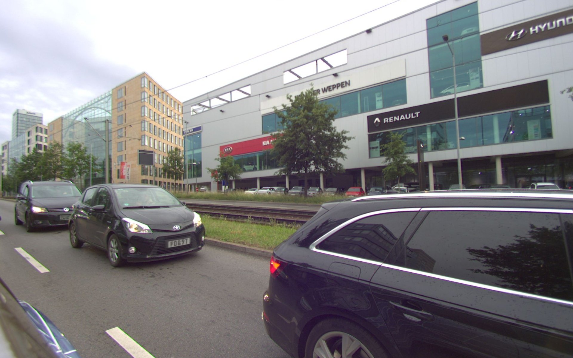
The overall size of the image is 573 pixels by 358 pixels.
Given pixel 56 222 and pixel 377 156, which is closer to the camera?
pixel 56 222

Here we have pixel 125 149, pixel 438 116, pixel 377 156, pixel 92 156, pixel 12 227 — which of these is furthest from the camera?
pixel 125 149

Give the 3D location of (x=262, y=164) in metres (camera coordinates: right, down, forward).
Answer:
(-3.96, -2.75, 61.08)

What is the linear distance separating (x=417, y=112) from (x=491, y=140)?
7.51 meters

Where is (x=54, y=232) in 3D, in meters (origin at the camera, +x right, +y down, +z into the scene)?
(-7.29, 1.69, 9.53)

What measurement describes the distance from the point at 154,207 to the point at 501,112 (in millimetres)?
32911

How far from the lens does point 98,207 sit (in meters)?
5.62

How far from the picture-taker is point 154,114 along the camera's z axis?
3016 inches

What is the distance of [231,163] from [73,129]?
16.7m

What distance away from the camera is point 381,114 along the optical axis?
3530cm

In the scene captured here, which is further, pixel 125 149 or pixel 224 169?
pixel 125 149

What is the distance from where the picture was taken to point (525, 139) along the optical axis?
2711 cm

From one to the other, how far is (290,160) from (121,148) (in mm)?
63617

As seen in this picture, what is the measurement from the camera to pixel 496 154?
2833cm

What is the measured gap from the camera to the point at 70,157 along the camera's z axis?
65389 millimetres

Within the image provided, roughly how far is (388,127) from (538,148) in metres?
13.7

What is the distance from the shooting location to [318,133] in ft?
90.7

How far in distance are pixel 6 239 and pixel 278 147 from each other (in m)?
21.9

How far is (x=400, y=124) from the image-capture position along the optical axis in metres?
34.0

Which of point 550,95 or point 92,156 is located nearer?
point 550,95

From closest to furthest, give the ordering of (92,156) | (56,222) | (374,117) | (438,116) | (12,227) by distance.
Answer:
(56,222), (12,227), (438,116), (374,117), (92,156)

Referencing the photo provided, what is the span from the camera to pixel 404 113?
111 ft

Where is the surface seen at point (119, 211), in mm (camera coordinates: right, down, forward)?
(-2984, 594, 5476)
